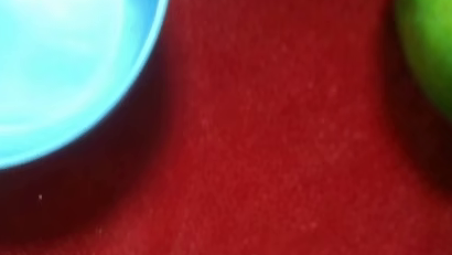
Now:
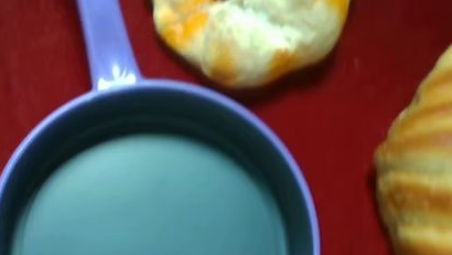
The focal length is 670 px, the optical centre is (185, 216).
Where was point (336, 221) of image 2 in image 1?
out of view
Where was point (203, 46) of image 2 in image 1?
out of view
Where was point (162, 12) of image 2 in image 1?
out of view
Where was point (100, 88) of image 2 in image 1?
out of view
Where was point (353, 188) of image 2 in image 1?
out of view
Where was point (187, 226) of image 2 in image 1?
out of view
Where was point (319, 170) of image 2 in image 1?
out of view
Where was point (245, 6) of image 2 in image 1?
out of view
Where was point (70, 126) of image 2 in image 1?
out of view
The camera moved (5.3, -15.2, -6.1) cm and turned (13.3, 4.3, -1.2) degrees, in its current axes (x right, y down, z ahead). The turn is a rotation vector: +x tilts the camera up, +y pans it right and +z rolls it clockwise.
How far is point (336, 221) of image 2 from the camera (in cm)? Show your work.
Match in image 1: out of view, so can't triangulate
Estimated depth ≈ 34.3 cm
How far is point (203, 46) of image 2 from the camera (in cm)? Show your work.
Match in image 1: out of view, so can't triangulate
Estimated depth ≈ 32.8 cm
